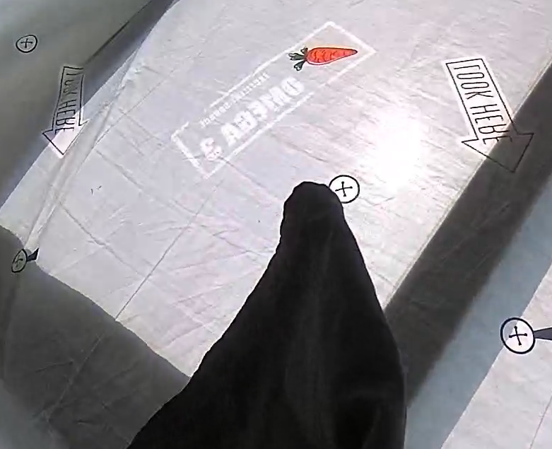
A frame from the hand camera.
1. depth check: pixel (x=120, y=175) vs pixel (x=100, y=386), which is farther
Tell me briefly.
My answer is pixel (x=120, y=175).
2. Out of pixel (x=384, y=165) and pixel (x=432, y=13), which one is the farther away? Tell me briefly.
Pixel (x=432, y=13), I'd say.
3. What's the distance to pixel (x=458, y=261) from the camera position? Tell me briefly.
Around 14.8 inches.
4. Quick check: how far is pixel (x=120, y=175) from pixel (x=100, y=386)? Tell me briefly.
Straight line: 8.2 inches.
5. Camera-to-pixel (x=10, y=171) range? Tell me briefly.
Pixel (x=10, y=171) sits about 23.4 inches away.
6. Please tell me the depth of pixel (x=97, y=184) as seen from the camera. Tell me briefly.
Depth: 20.7 inches.
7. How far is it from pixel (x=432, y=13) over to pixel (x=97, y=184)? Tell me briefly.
Estimated: 15.0 inches.
